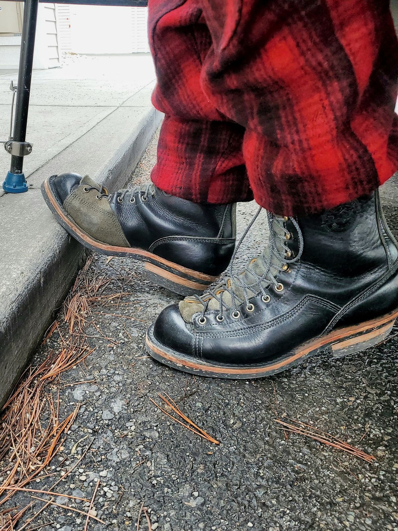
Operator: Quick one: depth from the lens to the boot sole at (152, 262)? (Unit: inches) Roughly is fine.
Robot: About 31 inches.
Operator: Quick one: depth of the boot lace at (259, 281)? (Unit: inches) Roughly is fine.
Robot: About 26 inches.
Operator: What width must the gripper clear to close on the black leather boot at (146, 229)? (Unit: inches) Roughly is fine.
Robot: About 4 inches.
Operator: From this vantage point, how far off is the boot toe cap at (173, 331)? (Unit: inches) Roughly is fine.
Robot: About 26 inches.
